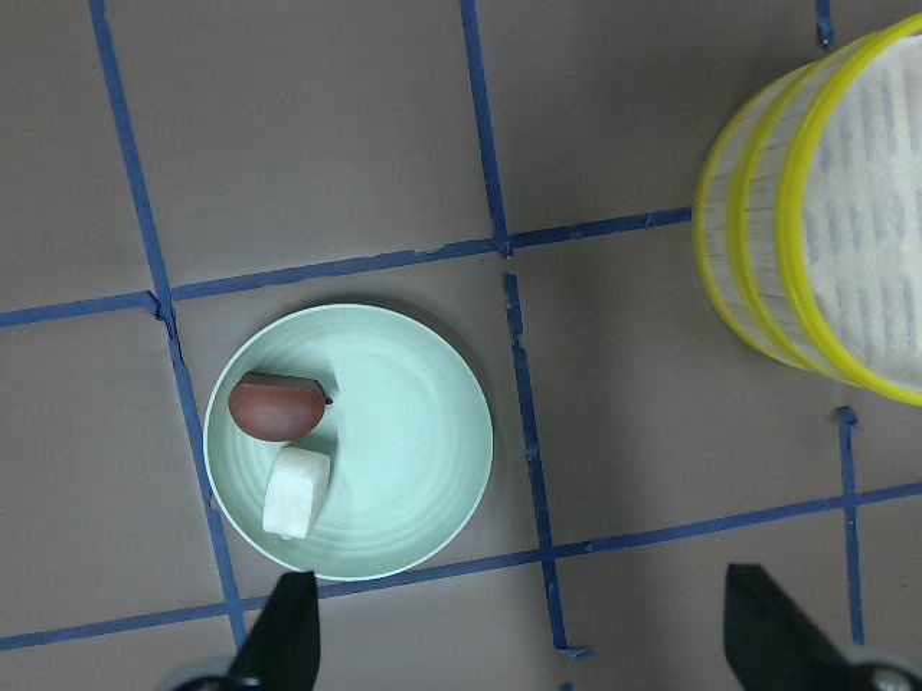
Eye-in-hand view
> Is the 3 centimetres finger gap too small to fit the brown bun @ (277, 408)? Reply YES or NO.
YES
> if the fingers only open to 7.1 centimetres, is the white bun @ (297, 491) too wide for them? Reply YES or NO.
NO
